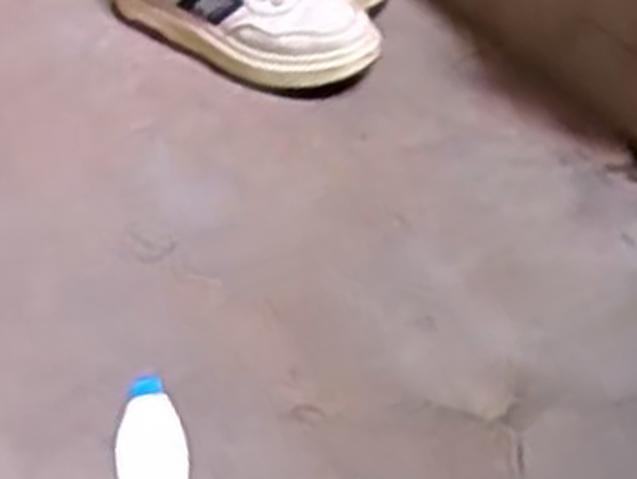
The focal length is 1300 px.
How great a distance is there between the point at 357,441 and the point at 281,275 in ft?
0.536

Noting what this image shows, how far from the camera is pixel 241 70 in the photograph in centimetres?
123.1

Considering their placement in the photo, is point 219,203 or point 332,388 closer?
point 332,388

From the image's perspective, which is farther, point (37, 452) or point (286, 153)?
point (286, 153)

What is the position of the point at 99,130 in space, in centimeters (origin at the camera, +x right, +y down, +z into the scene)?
(-19.5, -9.7, 115.2)

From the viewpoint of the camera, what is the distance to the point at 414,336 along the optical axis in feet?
3.400

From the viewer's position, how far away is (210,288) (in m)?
1.053

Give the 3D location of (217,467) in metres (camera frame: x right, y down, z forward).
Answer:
(-0.073, 0.163, 0.943)

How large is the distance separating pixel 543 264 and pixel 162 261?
314mm

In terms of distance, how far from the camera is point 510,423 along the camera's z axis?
38.69 inches

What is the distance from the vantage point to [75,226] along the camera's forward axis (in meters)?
1.072

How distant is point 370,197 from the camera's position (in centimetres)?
113.4

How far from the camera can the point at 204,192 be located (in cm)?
112.0

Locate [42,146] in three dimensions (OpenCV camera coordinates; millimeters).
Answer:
(-239, -81, 1122)

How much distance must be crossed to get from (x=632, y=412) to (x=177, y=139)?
1.507 feet

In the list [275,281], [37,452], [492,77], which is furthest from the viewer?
[492,77]

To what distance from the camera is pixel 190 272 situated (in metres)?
1.058

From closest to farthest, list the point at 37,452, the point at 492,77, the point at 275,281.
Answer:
the point at 37,452 → the point at 275,281 → the point at 492,77

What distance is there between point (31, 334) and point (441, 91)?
0.458m

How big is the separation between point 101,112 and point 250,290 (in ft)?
0.807

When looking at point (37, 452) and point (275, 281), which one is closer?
point (37, 452)

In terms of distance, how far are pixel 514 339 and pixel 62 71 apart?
0.485 m

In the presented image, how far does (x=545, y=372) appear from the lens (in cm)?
100.6
